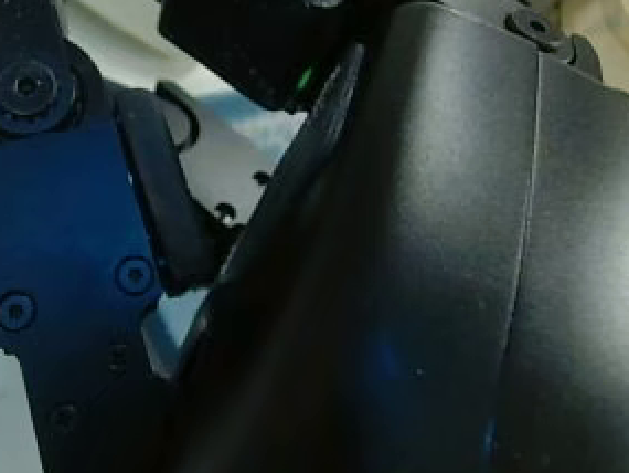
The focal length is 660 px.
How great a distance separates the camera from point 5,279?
0.07 meters

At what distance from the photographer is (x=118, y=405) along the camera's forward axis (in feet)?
0.24

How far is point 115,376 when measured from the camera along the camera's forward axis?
0.244ft

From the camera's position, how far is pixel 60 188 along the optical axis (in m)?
0.07

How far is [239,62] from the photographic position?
95 mm

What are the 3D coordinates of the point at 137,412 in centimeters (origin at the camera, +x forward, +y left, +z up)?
(7.5, 2.0, -2.0)

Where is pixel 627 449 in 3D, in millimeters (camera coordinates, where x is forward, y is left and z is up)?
(62, -25, -17)

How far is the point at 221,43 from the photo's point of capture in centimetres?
9.3

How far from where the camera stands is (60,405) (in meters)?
0.07

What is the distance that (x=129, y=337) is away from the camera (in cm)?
7.5

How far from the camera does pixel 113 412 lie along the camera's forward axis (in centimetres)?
7.4
